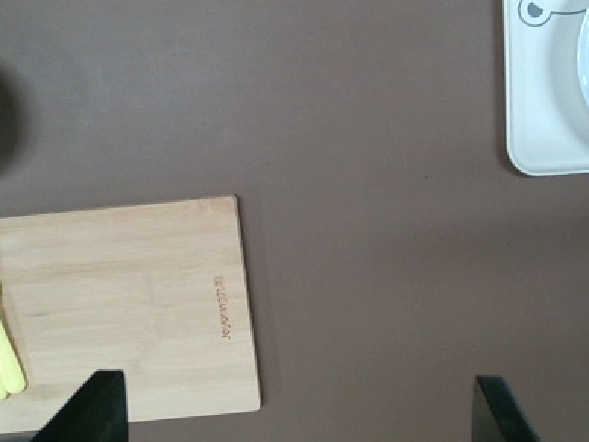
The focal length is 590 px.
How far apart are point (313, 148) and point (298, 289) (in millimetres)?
154

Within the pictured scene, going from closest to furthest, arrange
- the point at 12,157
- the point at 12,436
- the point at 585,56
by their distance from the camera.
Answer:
the point at 585,56 → the point at 12,157 → the point at 12,436

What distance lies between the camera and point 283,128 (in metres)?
0.614

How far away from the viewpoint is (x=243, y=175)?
0.626m

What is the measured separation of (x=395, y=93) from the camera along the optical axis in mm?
601

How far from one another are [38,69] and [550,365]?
636 mm

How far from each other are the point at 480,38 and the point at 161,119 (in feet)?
1.119

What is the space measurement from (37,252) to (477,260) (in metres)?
0.468

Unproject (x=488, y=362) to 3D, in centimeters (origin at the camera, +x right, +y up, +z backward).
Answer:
(21.6, -15.7, -65.1)

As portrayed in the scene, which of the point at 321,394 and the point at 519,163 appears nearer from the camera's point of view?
the point at 519,163

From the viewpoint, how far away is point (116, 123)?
2.039ft

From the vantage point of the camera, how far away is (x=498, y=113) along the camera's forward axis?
1.964ft

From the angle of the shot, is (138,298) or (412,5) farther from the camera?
(138,298)

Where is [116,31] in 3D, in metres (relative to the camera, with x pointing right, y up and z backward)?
(-0.182, 0.194, -0.603)

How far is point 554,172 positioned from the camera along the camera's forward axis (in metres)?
0.600

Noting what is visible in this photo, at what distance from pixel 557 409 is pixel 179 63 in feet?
1.848

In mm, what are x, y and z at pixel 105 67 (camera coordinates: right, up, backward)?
(-194, 158, -611)

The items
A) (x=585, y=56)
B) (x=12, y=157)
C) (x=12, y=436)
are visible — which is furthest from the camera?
(x=12, y=436)

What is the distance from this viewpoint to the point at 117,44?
60.6 centimetres

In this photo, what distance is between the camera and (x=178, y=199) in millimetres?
634

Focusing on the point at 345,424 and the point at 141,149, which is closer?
the point at 141,149

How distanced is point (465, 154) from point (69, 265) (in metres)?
0.434

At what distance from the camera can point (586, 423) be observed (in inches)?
25.93
